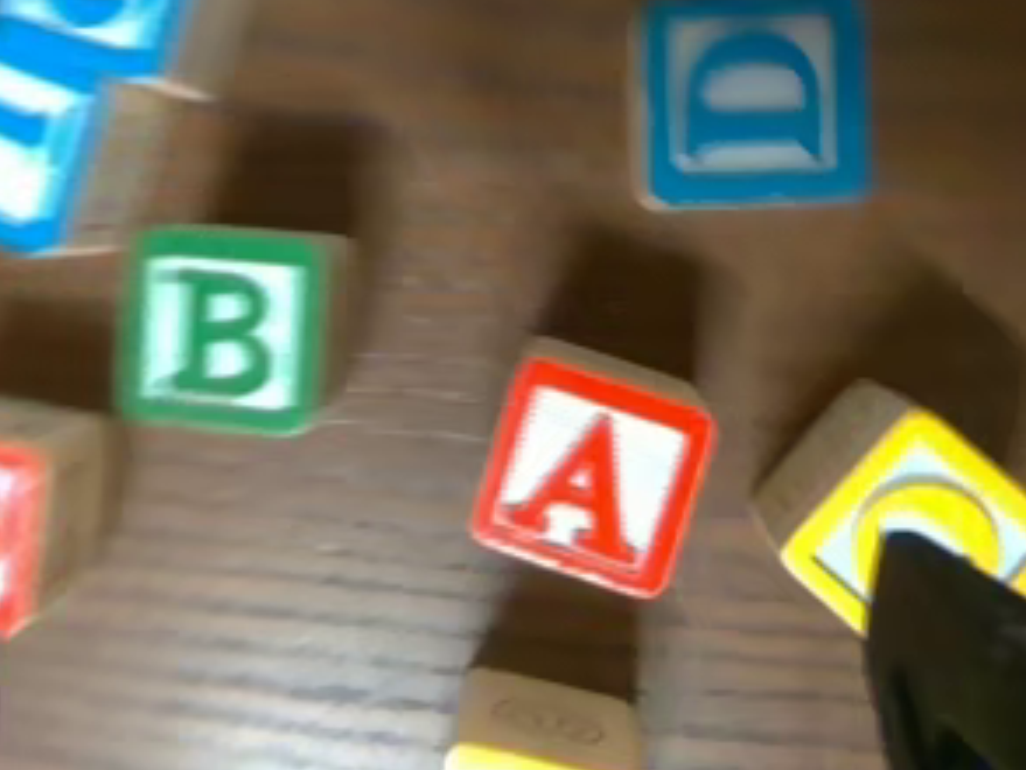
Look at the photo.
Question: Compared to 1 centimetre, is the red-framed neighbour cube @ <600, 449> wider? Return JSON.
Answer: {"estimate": true}

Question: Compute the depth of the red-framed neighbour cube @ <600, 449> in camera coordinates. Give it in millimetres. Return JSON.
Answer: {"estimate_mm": 166}

